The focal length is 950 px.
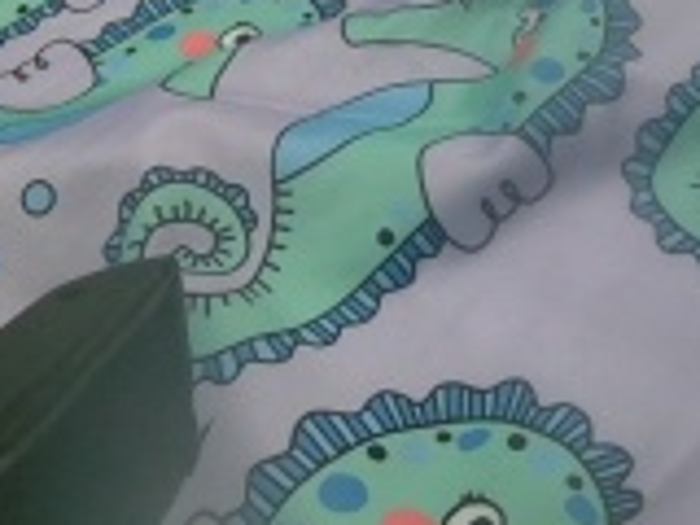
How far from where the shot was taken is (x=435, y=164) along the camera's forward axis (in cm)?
16.8

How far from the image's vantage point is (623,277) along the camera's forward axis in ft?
0.512

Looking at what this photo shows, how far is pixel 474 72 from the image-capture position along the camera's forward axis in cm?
18.7

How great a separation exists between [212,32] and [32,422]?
0.166 metres

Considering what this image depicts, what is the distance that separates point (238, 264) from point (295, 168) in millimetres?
20

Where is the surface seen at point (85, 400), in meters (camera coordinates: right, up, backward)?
(-0.019, -0.010, -0.075)

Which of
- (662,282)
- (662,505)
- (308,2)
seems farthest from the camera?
(308,2)

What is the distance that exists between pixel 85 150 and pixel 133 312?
0.103 meters

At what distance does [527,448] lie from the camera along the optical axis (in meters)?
0.140

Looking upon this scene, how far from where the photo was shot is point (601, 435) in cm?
13.9

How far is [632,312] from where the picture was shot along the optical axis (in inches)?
5.97

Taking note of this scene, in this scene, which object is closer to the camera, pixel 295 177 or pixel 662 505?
pixel 662 505

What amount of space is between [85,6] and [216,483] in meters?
0.135

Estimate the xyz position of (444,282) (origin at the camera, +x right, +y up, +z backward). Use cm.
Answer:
(1.6, -0.3, -16.3)

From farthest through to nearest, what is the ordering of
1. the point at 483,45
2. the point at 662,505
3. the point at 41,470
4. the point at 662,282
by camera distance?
the point at 483,45 > the point at 662,282 > the point at 662,505 > the point at 41,470

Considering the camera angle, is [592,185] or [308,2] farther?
[308,2]

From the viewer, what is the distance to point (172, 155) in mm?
176

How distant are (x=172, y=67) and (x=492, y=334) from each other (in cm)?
9.9

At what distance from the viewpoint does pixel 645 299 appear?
0.501ft

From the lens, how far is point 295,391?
0.152 metres

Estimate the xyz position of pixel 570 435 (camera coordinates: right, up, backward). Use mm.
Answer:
(33, -26, -140)

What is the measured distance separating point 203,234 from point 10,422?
10.4cm
